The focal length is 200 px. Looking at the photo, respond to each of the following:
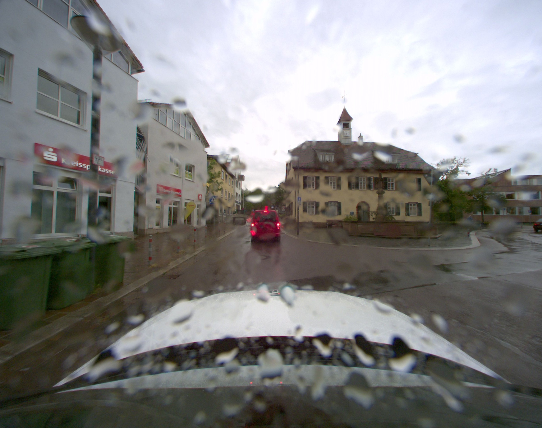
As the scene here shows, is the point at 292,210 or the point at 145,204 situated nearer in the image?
the point at 145,204

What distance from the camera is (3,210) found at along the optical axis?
262 inches

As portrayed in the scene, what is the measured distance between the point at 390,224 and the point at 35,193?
1729 cm

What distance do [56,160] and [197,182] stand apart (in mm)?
13504

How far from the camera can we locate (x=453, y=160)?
30836mm

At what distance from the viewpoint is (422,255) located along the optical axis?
25.0 ft

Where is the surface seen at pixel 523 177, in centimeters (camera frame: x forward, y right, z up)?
(6025, 7397, 1024)

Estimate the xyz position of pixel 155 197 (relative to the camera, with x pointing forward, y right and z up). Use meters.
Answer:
(15.47, -9.13, 1.17)

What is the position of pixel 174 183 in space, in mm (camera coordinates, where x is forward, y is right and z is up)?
(17665, -8714, 2509)

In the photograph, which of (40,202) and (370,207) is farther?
(370,207)

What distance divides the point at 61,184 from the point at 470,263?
15349 mm

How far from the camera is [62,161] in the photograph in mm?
7950

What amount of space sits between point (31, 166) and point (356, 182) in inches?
1009

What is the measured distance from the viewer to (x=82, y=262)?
3587mm

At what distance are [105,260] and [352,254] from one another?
7355 mm

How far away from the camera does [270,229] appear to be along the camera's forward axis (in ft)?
36.8

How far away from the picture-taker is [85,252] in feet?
11.9

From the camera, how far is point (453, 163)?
30906mm

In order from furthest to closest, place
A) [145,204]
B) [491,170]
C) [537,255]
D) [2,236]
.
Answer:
[491,170] → [145,204] → [537,255] → [2,236]

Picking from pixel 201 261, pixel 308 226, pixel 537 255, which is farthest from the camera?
pixel 308 226

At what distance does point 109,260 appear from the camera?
4.25 meters

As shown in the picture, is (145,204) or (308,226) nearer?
(145,204)

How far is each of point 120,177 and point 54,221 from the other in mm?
3191
